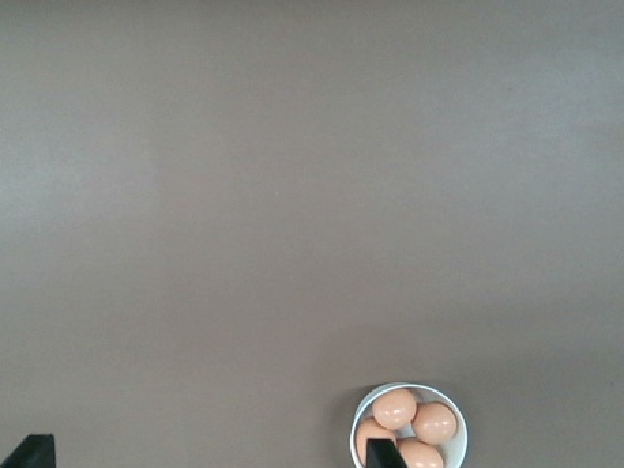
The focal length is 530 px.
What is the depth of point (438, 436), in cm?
51.5
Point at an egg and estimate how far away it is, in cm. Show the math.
Location: (435, 425)
Endpoints: (413, 423), (457, 423)
Apparent size = 457 - 413 = 44 px
Real size: about 4.1 cm
Depth = focal length * real size / apparent size = 530 * 4.1 / 44 = 49.4 cm
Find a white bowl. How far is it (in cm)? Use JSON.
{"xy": [454, 452], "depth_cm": 52.5}
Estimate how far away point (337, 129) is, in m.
0.548
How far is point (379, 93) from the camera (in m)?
0.544
